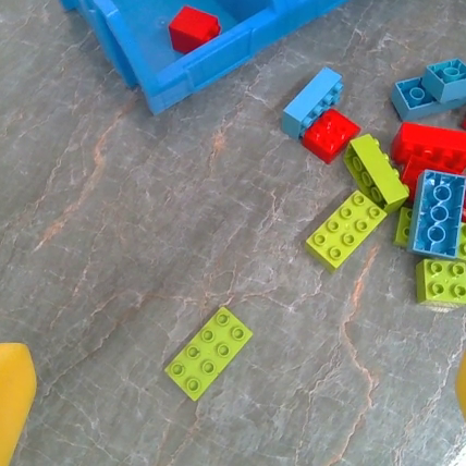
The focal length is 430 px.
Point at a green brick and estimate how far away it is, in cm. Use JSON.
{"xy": [378, 180], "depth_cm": 34.3}
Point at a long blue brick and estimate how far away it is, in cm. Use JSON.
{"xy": [320, 95], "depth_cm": 37.9}
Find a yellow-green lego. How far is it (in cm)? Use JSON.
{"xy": [211, 351], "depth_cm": 31.6}
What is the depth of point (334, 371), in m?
0.316
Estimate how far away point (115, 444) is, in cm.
30.1
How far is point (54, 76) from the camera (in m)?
0.438
